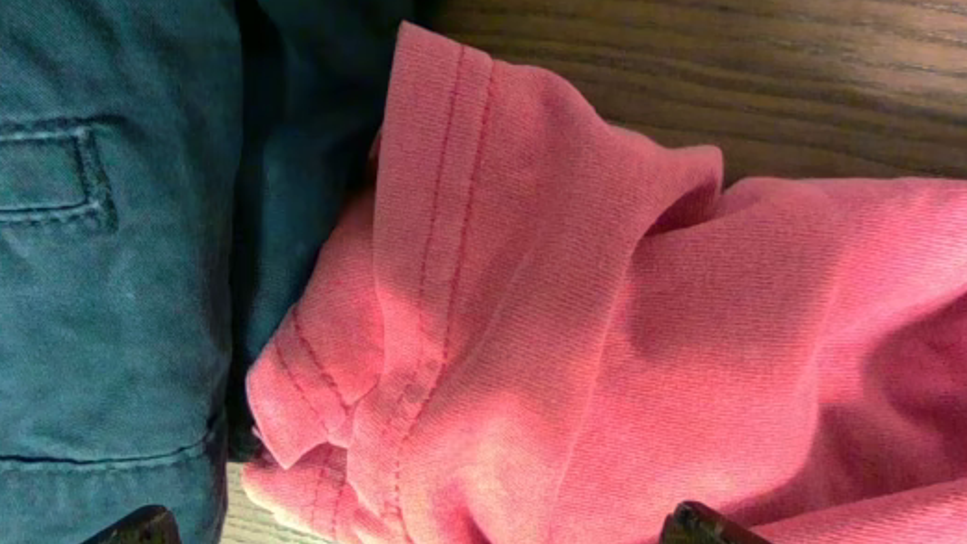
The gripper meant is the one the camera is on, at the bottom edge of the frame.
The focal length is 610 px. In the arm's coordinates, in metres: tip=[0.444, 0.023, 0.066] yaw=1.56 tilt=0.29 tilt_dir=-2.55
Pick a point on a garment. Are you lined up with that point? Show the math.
Garment: at (32, 106)
Where the gripper would land: (441, 459)
Gap right in the image: about -0.057 m
Gap up in the image: about 0.064 m
Image right, in the arm's axes = (cos(yaw), sin(yaw)) = (cos(1.56), sin(1.56)) = (0.011, 1.000)
Image up, in the arm's axes = (-sin(yaw), cos(yaw)) = (-1.000, 0.011)
Move = gap right * image right + gap up * image up = -0.057 * (0.011, 1.000) + 0.064 * (-1.000, 0.011) = (-0.065, -0.056) m
Goal = tip + move = (0.444, 0.023) + (-0.065, -0.056) = (0.379, -0.033) m
Length of the move = sqrt((-0.065)^2 + (-0.056)^2) = 0.086 m
Lined up (within 0.02 m)? 0.086 >= 0.02, so no
